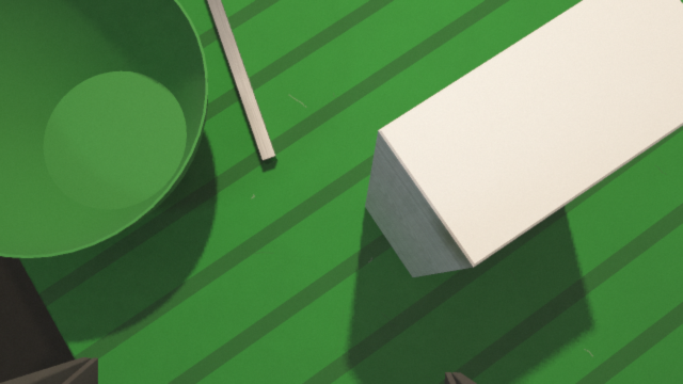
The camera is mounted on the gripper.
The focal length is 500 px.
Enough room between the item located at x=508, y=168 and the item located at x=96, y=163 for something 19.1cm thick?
nope
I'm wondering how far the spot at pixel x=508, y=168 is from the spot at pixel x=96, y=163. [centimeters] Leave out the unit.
28.3
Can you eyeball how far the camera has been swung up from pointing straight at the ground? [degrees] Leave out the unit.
11
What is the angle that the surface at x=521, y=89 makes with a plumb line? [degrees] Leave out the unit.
90
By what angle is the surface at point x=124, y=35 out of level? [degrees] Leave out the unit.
63
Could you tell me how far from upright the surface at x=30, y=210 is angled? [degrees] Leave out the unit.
27
